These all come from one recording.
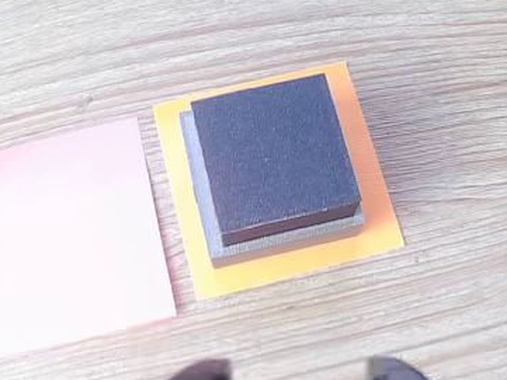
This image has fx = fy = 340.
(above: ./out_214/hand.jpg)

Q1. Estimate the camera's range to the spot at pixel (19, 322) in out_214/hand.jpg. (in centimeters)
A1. 29.3 centimeters

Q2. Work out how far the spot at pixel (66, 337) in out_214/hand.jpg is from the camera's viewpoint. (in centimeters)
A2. 28.5 centimeters

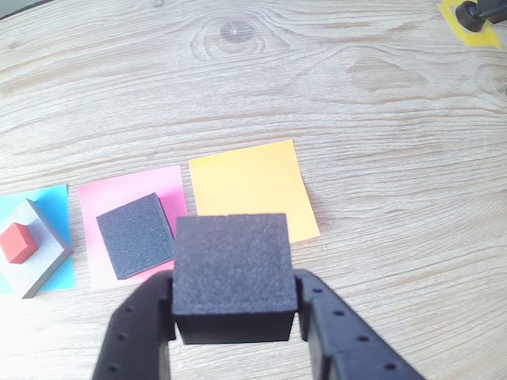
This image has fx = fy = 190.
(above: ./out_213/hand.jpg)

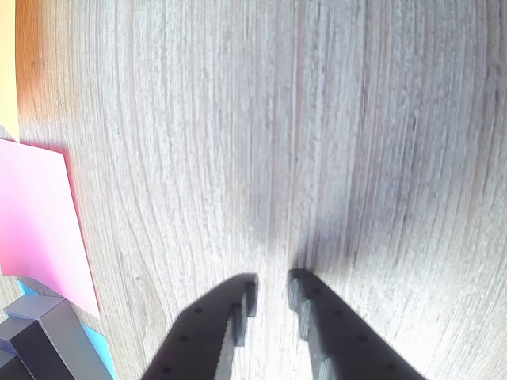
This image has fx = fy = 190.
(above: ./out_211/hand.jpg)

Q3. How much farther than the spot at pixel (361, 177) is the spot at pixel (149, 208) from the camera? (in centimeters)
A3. 4.2 centimeters

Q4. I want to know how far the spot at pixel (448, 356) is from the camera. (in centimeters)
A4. 8.8 centimeters

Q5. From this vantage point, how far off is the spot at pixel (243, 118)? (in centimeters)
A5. 9.1 centimeters

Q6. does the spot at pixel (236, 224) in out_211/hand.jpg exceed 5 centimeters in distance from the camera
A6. yes

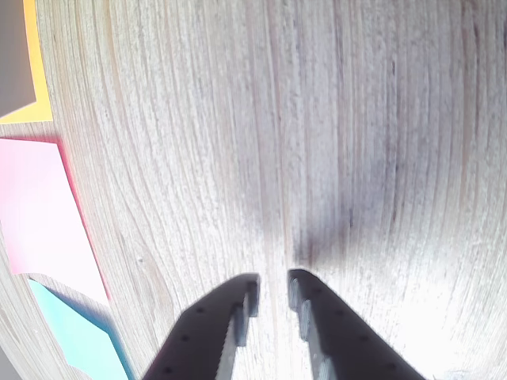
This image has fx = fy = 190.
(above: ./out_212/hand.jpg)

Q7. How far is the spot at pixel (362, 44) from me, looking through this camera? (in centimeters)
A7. 8.5 centimeters

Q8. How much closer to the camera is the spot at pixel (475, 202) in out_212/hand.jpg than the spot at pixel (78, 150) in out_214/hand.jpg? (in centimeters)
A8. 23.9 centimeters

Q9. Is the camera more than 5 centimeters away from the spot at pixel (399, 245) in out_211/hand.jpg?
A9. yes

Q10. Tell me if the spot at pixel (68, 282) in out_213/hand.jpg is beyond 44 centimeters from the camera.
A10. no

